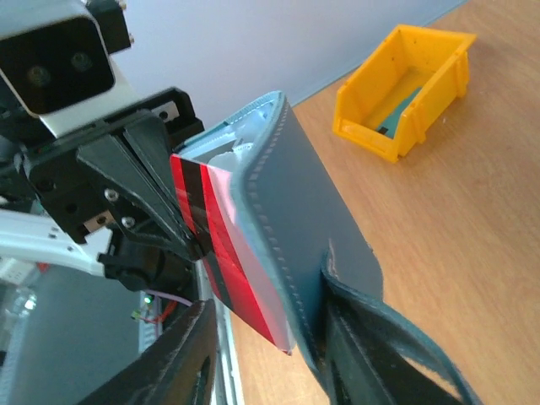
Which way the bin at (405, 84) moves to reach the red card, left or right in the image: left.
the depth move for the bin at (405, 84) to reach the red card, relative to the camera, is closer
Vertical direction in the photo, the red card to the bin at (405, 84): up.
